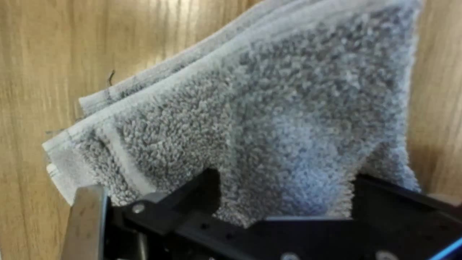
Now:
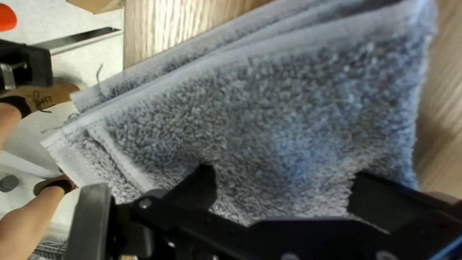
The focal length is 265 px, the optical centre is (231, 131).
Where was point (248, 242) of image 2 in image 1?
on the gripper
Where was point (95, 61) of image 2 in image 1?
hidden
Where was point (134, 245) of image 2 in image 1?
on the gripper
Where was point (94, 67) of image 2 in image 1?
hidden
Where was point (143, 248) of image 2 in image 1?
on the gripper
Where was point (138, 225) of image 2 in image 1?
on the gripper
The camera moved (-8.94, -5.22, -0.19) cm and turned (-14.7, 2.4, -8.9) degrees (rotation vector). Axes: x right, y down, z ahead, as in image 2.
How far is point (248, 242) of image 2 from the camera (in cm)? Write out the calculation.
Match in image 1: it moves with the camera, so can't triangulate
Depth by eye ≈ 7.6 cm
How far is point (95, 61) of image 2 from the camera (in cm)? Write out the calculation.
Match in image 1: hidden, so can't triangulate
Depth by eye ≈ 86.6 cm
